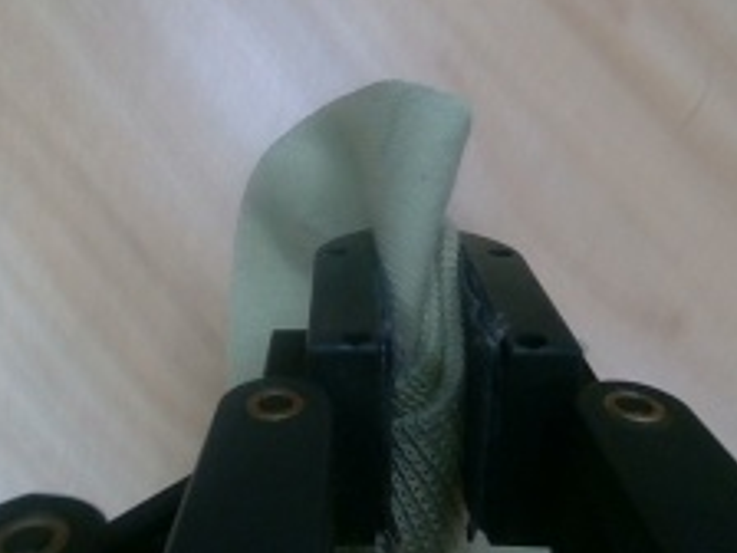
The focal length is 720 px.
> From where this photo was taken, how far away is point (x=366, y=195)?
Somewhere near 10.9 centimeters.
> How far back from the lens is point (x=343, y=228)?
Around 11.5 centimeters.
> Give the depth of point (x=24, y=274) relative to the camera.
Point (x=24, y=274) sits about 16.4 centimeters away.
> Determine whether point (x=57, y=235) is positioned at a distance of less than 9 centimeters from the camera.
No.
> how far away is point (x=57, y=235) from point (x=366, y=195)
9.4 centimeters
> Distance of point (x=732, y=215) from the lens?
Estimated at 20.9 centimeters.
